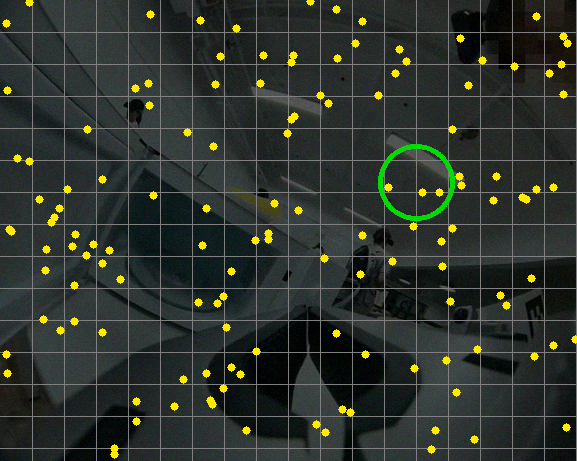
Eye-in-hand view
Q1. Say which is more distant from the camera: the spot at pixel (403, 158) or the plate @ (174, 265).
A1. The spot at pixel (403, 158).

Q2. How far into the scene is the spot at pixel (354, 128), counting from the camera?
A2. 2.74 m.

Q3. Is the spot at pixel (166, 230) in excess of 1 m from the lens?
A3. No.

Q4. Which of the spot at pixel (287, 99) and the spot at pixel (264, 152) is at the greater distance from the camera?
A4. The spot at pixel (264, 152).

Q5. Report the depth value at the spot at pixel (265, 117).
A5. 3.54 m.

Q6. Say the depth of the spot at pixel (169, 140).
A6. 2.48 m.

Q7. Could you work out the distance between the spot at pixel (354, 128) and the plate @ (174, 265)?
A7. 3.40 m.

